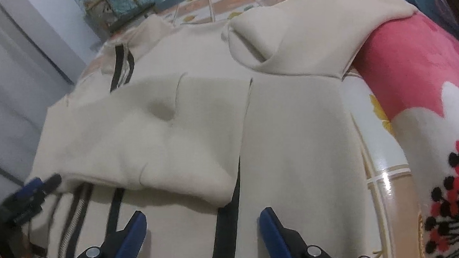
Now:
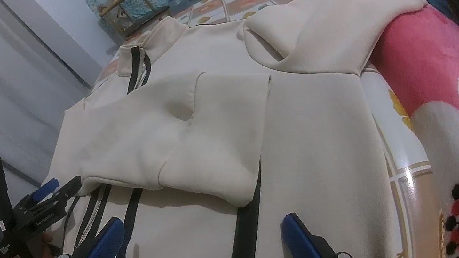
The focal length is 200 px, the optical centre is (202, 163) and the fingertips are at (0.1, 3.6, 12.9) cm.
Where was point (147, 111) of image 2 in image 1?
[130, 110]
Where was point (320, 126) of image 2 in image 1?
[299, 128]
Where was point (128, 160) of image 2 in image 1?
[110, 160]
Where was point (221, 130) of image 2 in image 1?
[201, 132]
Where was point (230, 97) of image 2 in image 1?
[210, 99]
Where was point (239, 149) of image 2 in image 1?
[219, 151]
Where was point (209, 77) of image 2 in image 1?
[191, 79]
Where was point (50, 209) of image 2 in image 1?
[26, 205]
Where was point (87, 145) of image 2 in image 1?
[70, 144]
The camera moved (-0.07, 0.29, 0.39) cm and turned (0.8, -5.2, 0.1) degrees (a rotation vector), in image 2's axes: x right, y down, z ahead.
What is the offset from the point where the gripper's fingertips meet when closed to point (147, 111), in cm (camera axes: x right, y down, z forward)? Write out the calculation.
Same point in image 1: (130, 110)
Lens distortion: small
Corrected for the turn = (130, 110) rotated by (-0.8, 5.2, -0.1) degrees = (150, 115)
Disparity in y = 115 - 111 = 4 px, too small to triangulate
Depth by eye ≈ 21.7 cm
Right of the camera ≈ -6.3 cm
Down from the camera ≈ -6.0 cm
Offset = (right, down, depth) - fingertips = (-6.3, -6.0, 21.7) - (0.1, 3.6, 12.9) = (-6.4, -9.6, 8.8) cm
Between the fingers? no
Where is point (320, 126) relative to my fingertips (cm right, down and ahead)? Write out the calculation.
Same point in image 1: (299, 128)
Lens distortion: too large to triangulate
Depth by eye ≈ 11.4 cm
Right of the camera ≈ 7.8 cm
Down from the camera ≈ -2.5 cm
Offset = (right, down, depth) - fingertips = (7.8, -2.5, 11.4) - (0.1, 3.6, 12.9) = (7.7, -6.1, -1.5) cm
Between the fingers? no
